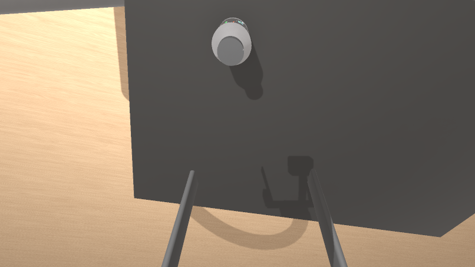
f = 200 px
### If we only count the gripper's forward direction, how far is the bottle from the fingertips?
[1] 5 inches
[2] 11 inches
1

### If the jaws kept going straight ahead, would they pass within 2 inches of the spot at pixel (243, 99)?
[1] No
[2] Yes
1

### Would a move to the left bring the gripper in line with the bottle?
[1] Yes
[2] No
1

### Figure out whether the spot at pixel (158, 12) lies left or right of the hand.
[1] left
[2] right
1

